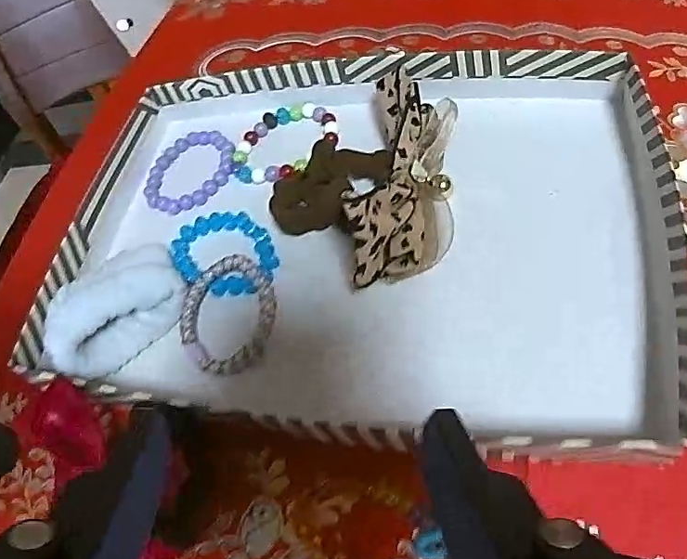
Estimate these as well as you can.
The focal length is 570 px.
At which pixel can you see the striped tray, and how far away, in centimeters? If something is missing from the image, reply can't see it. (664, 213), 24.6 centimeters
